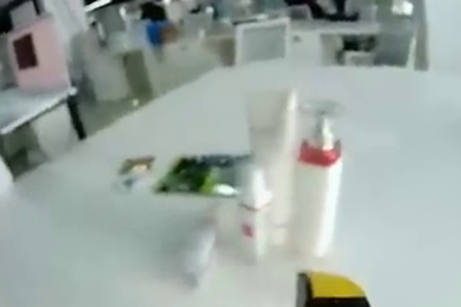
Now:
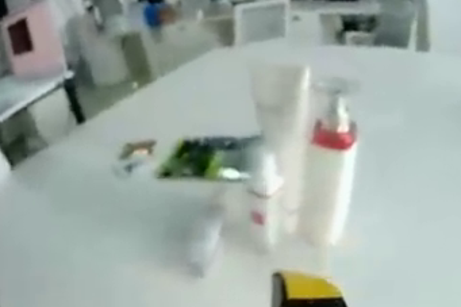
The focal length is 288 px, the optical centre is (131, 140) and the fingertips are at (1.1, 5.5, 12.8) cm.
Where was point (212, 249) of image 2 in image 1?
[206, 260]
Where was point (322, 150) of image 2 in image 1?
[308, 168]
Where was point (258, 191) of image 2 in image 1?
[248, 204]
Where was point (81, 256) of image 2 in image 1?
[80, 266]
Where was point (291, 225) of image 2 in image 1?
[279, 237]
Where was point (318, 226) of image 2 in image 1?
[305, 239]
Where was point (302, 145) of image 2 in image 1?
[289, 163]
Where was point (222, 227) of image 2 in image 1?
[215, 240]
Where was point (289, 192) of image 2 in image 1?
[278, 207]
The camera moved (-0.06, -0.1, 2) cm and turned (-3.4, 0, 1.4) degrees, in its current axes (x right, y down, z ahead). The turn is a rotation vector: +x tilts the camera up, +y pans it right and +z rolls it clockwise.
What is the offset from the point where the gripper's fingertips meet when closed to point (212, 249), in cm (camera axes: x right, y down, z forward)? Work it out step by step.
In image 1: (206, 260)
Lens distortion: too large to triangulate
Estimated depth ~ 26.5 cm
Right of the camera ~ 8.1 cm
Down from the camera ~ 10.8 cm
From the fingertips = (right, down, depth) - fingertips = (8.1, 10.8, 26.5) - (1.1, 5.5, 12.8) = (7.0, 5.3, 13.7) cm
If I closed now, would that point be between the fingertips? no
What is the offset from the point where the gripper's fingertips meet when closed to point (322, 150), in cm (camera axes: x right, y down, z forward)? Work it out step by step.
In image 1: (308, 168)
Lens distortion: too large to triangulate
Estimated depth ~ 19.5 cm
Right of the camera ~ 15.4 cm
Down from the camera ~ 0.8 cm
From the fingertips = (right, down, depth) - fingertips = (15.4, 0.8, 19.5) - (1.1, 5.5, 12.8) = (14.3, -4.7, 6.7) cm
If I closed now, would that point be between the fingertips? no
